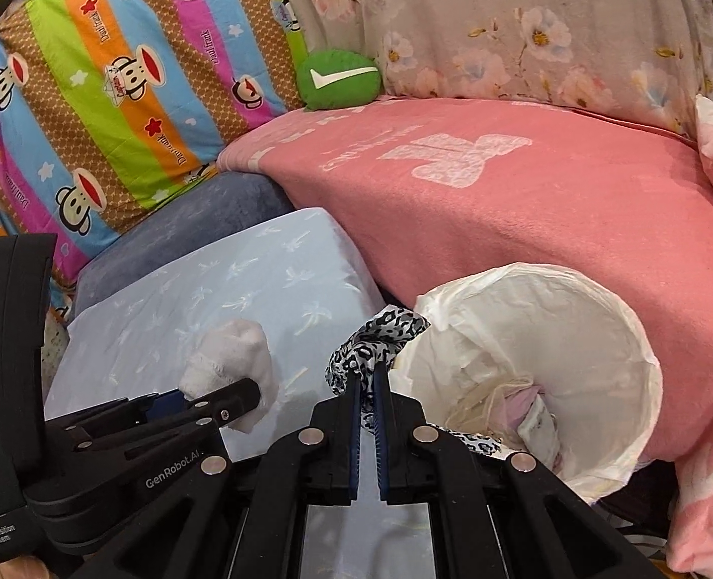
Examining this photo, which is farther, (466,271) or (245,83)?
(245,83)

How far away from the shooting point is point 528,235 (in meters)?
0.318

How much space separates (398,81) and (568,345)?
45.23 inches

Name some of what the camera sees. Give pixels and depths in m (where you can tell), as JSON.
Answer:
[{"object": "floral cloth", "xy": [541, 37]}, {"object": "leopard-print fabric strip", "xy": [380, 334], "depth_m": 0.140}, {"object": "striped monkey-print pillow", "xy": [129, 82]}, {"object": "white bag", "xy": [591, 314], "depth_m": 0.259}, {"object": "blue cushion", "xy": [199, 213], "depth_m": 0.781}, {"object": "pink blanket", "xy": [541, 224], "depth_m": 0.310}]

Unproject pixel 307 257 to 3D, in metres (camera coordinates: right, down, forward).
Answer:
(-0.070, -0.046, 0.437)

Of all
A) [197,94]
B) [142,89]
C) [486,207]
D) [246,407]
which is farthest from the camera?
[197,94]

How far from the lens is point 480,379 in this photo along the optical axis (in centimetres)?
39.2

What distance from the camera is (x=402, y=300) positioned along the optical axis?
57.0cm

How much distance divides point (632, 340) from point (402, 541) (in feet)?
0.864

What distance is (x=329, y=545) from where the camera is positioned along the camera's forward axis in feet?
0.541

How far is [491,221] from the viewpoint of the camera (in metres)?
0.351

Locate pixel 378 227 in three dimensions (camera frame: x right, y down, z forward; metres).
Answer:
(0.037, -0.106, 0.526)

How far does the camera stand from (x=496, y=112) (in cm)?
66.1

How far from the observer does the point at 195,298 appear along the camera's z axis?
0.436m

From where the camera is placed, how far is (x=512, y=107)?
690 millimetres

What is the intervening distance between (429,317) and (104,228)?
111.0 centimetres

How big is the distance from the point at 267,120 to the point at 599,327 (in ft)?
4.190

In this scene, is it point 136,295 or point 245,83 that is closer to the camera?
point 136,295
